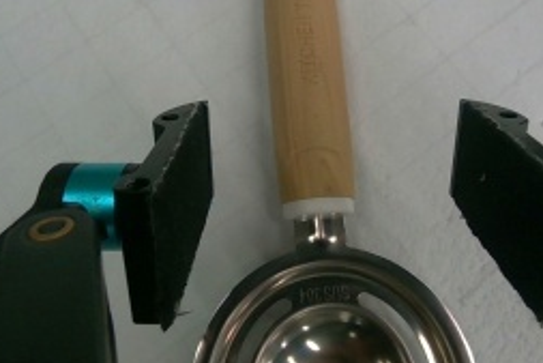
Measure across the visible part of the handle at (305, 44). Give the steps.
Physical size ≈ 2.2 cm
Edges: (267, 48), (339, 41)
Apparent size = √((339 − 267)² + (48 − 41)²) = 72 px
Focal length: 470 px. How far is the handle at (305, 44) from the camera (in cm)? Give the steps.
Depth = focal length × physical size / apparent size = 470 × 2.2 / 72 = 14.4 cm
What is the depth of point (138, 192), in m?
0.07
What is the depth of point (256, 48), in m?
0.16
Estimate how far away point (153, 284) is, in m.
0.07
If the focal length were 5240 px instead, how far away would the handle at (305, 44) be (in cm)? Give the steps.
Depth = focal length × physical size / apparent size = 5240 × 2.2 / 72 = 160.1 cm
